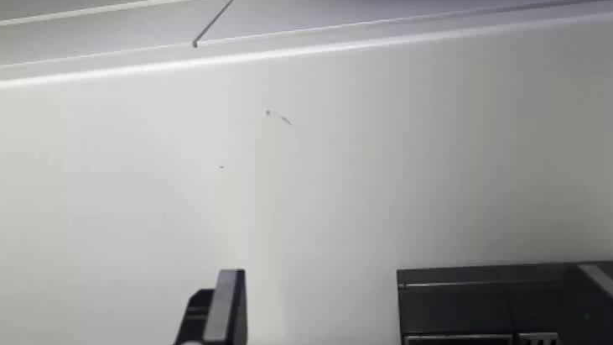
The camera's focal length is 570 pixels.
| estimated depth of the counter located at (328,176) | 41 centimetres. |
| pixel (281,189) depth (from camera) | 42 centimetres. |
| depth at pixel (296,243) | 44 centimetres. |
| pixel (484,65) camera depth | 36 centimetres. |
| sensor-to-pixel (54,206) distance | 45 centimetres. |
